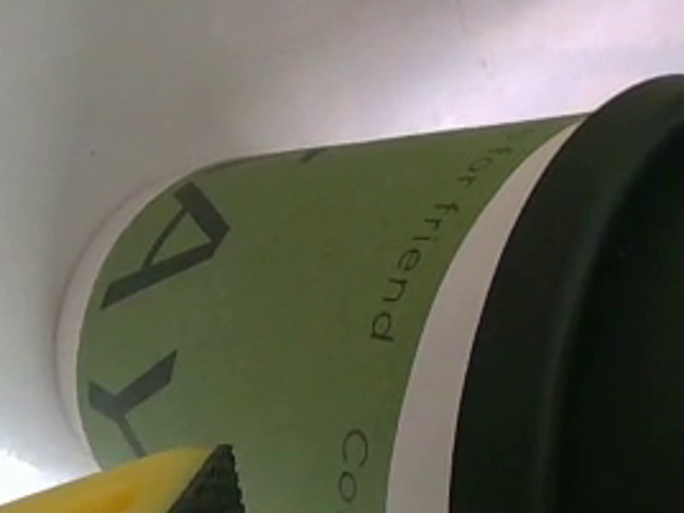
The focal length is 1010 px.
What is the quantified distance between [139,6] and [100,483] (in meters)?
0.11

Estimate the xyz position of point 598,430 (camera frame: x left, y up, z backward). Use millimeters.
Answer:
(-22, -15, -87)

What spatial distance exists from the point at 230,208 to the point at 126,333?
0.02 m

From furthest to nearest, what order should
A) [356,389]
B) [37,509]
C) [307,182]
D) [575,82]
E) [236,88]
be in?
[575,82] > [236,88] > [307,182] > [356,389] > [37,509]

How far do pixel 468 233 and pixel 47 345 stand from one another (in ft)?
0.32

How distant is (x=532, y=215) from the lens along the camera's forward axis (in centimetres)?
9.5

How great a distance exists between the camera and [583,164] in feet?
0.31

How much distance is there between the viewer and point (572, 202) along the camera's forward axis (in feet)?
0.30

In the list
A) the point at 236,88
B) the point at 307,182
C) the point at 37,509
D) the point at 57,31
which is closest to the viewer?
the point at 37,509

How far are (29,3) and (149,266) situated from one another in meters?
0.05

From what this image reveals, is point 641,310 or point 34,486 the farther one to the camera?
point 34,486

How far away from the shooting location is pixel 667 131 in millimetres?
95

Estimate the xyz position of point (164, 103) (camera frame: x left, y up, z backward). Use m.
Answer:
(0.031, 0.028, -0.184)

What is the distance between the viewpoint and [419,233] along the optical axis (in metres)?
0.11

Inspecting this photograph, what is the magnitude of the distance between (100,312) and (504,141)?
78 millimetres

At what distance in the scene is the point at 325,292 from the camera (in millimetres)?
116

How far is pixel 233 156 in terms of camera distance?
0.641ft

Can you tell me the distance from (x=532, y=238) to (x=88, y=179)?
0.339 ft

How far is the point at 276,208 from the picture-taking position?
13.7 centimetres

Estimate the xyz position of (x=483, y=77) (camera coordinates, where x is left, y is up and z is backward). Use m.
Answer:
(-0.034, 0.043, -0.238)

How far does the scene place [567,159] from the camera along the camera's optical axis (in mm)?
97

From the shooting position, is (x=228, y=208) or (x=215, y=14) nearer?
(x=228, y=208)

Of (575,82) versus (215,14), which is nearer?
(215,14)
